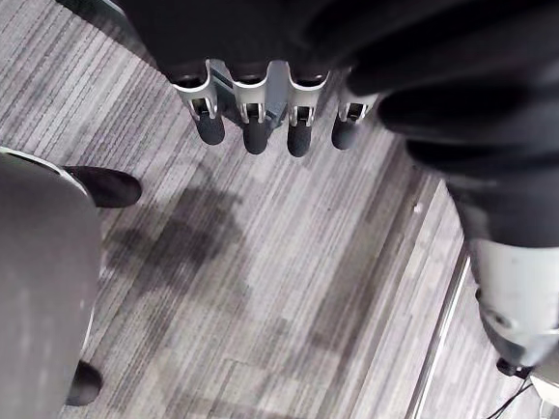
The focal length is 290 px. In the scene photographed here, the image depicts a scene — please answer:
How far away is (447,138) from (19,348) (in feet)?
0.640

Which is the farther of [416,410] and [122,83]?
[416,410]

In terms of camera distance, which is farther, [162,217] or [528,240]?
[162,217]

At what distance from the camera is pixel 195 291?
1.973 feet

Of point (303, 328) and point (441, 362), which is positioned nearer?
point (303, 328)

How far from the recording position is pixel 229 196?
0.625 m

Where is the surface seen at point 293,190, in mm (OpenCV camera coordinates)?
(34, -44, 683)

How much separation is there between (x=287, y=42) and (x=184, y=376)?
26.52 inches

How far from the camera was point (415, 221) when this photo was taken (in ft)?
2.737

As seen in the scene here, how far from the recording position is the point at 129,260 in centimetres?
55.5

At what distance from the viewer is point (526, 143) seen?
61 millimetres

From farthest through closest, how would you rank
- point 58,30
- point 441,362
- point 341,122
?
point 441,362, point 58,30, point 341,122

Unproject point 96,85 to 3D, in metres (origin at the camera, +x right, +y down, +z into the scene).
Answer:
(-0.317, -0.214, 0.527)

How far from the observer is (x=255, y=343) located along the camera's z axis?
65.5cm

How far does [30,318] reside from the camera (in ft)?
0.474

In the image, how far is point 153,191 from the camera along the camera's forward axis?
56.8 centimetres

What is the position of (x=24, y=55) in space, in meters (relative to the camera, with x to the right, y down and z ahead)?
(-0.408, -0.246, 0.488)

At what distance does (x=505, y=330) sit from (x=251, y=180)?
56.1 centimetres

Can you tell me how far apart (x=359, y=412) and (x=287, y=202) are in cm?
60.5

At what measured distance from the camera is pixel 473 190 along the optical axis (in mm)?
77

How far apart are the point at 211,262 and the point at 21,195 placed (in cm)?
46.3

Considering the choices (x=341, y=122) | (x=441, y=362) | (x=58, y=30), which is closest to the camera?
(x=341, y=122)

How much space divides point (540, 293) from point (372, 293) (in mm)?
733
